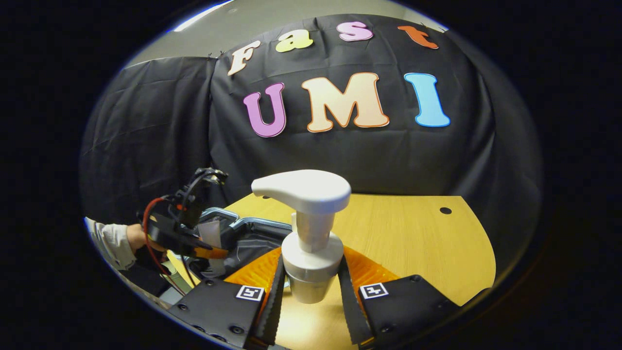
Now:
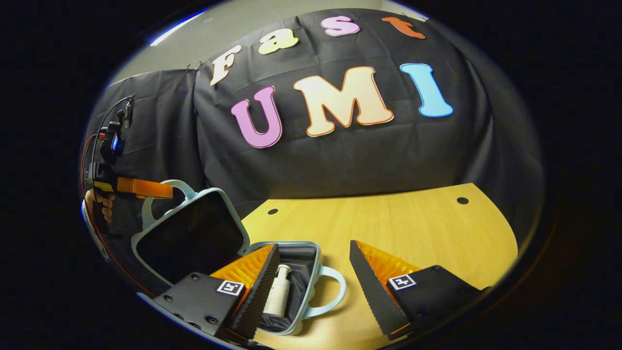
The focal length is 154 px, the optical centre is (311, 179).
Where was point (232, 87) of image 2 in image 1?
[247, 79]
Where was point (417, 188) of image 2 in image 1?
[403, 192]
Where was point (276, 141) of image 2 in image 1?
[279, 133]
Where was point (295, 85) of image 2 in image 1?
[303, 84]
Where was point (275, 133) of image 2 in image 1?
[279, 125]
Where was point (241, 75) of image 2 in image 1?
[257, 69]
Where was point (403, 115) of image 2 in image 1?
[398, 122]
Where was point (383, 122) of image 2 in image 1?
[378, 126]
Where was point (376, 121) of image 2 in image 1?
[372, 124]
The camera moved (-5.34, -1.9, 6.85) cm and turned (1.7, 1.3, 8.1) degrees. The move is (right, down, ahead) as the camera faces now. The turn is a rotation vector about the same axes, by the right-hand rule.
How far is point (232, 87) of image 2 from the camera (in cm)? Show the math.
Match in image 1: (247, 79)
Lens distortion: too large to triangulate
Estimated depth ≈ 65.1 cm
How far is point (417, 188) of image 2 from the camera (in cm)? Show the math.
Match in image 1: (403, 192)
Lens distortion: too large to triangulate
Estimated depth ≈ 62.0 cm
